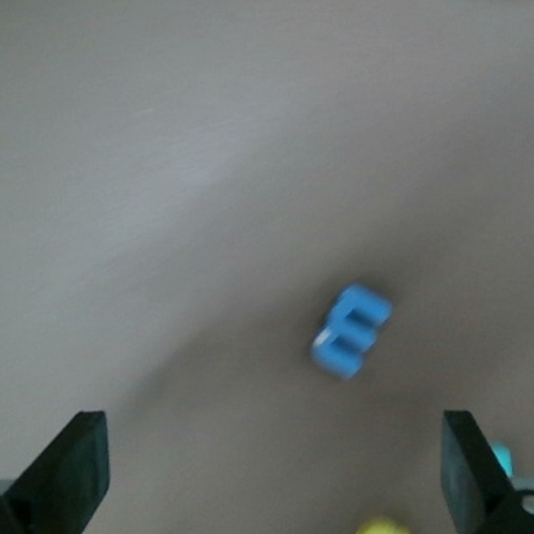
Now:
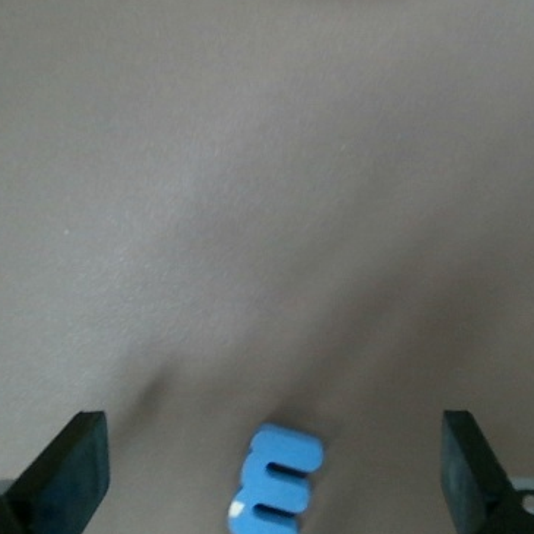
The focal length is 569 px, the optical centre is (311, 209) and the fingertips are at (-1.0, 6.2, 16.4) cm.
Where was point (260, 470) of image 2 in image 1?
[343, 316]
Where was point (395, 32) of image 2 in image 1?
[502, 26]
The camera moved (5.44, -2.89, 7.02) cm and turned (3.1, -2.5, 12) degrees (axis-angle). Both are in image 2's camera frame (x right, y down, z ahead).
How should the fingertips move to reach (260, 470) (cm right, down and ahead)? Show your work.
Match in image 1: (343, 316)
Lens distortion: small
With the camera's turn undone = (343, 316) rotated by (-3.1, 2.5, -12) degrees = (393, 337)
Parallax in x = 393 - 260 = 133 px
Pixels from centre = 393 - 311 = 82 px
Depth = (focal length · move right - pixels from centre · move ahead) / parallax = (569 · 5.44 - 82 · 7.02) / 133 = (3095.36 - 575.64) / 133 = 2519.72 / 133 = 18.9 cm
Right of the camera = (x - centre x) · depth / focal length = (260 - 311) · 18.9 / 569 = -1.7 cm
Down from the camera = (y - centre y) · depth / focal length = (470 - 209) · 18.9 / 569 = 8.7 cm
Offset = (right, down, depth) - fingertips = (-1.7, 8.7, 18.9) - (-1.0, 6.2, 16.4) = (-0.7, 2.5, 2.5) cm
Would the fingertips close on that exact spot? no
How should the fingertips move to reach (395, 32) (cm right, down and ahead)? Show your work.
Match in image 1: (502, 26)
Lens distortion: small
With the camera's turn undone = (502, 26) rotated by (-3.1, 2.5, -12) degrees = (487, 19)
Parallax in x = 487 - 395 = 92 px
Pixels from centre = 487 - 311 = 176 px
Depth = (focal length · move right - pixels from centre · move ahead) / parallax = (569 · 5.44 - 176 · 7.02) / 92 = (3095.36 - 1235.52) / 92 = 1859.84 / 92 = 20.2 cm
Right of the camera = (x - centre x) · depth / focal length = (395 - 311) · 20.2 / 569 = 3.0 cm
Down from the camera = (y - centre y) · depth / focal length = (32 - 209) · 20.2 / 569 = -6.3 cm
Offset = (right, down, depth) - fingertips = (3.0, -6.3, 20.2) - (-1.0, 6.2, 16.4) = (4.0, -12.5, 3.8) cm
Would the fingertips close on that exact spot? no
